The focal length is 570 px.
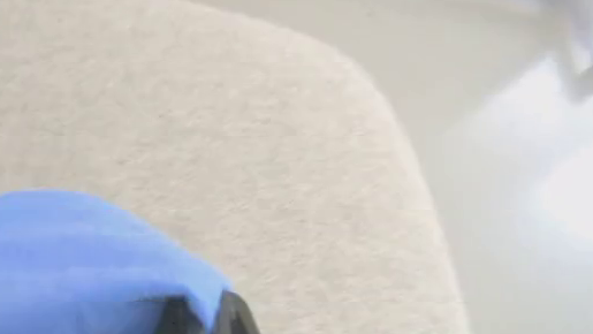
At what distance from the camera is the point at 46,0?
287 millimetres

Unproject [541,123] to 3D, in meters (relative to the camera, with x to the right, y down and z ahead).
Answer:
(0.447, -0.071, 1.173)

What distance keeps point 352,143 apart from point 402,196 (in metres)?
0.042

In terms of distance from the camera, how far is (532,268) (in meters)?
0.950

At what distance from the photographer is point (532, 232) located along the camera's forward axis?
1002 mm

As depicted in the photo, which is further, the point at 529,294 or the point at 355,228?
the point at 529,294

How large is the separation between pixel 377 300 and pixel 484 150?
2.662ft

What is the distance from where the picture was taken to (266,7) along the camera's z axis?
37.79 inches

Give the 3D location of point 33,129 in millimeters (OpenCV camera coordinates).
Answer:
(-112, -17, 235)

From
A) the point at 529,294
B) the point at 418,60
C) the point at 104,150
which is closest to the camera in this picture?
the point at 104,150

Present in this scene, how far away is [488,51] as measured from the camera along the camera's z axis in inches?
47.85

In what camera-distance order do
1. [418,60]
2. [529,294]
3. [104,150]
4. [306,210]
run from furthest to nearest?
1. [418,60]
2. [529,294]
3. [306,210]
4. [104,150]

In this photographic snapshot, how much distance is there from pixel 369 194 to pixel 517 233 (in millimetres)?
723

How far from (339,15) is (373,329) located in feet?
2.757

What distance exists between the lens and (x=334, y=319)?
27.1 centimetres

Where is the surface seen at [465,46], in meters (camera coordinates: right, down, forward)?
(0.310, -0.217, 1.187)

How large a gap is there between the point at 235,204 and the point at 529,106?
3.364ft

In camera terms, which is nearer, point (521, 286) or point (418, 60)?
point (521, 286)

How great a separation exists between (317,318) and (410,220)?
0.332ft

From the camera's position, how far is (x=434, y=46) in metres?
1.140

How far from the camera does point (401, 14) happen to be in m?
1.141

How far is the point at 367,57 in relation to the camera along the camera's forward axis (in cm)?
102.9

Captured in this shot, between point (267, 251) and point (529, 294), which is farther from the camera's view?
point (529, 294)
